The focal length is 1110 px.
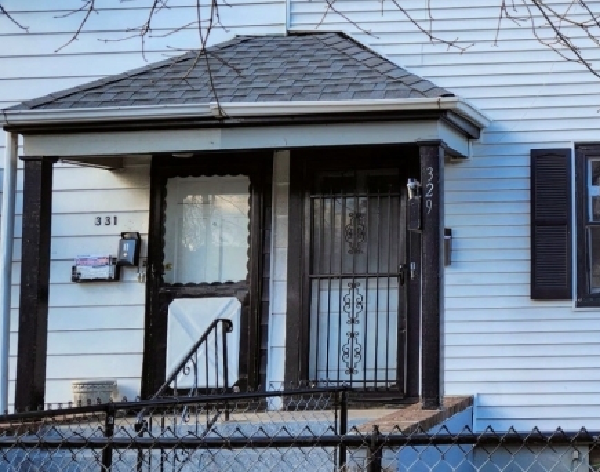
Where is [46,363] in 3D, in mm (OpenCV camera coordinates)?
(-2127, 1069, 9472)

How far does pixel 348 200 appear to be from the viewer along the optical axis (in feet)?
31.9

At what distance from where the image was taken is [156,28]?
10176mm

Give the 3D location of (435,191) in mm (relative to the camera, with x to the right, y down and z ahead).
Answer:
(1017, -337, 8305)

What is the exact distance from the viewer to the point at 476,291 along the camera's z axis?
9407 millimetres

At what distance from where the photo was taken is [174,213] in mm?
10067

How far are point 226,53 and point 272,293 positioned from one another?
2142mm

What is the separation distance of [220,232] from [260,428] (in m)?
2.46

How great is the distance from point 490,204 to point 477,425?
187 cm

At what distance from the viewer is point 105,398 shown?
9725 mm

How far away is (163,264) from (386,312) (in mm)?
2059

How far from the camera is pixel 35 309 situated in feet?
28.3

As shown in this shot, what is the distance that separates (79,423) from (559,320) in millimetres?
3955

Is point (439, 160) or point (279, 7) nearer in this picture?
point (439, 160)

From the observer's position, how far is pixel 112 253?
32.8 feet

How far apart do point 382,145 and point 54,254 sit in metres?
3.22

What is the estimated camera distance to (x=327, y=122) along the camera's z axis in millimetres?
8564

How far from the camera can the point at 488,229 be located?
9441 millimetres

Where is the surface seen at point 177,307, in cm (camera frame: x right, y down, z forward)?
(-108, 62, 985)
